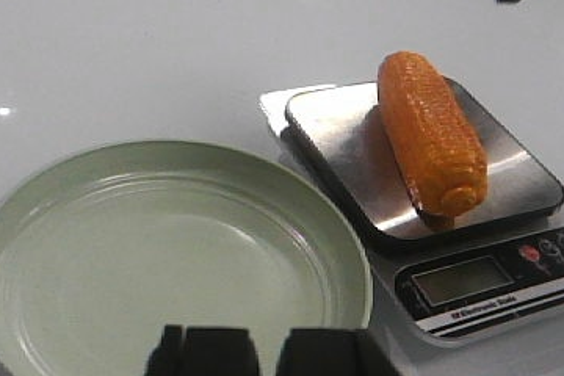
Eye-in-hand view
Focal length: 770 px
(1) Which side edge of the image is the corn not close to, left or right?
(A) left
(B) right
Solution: (A) left
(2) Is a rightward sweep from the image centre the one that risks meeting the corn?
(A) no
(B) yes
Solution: (B) yes
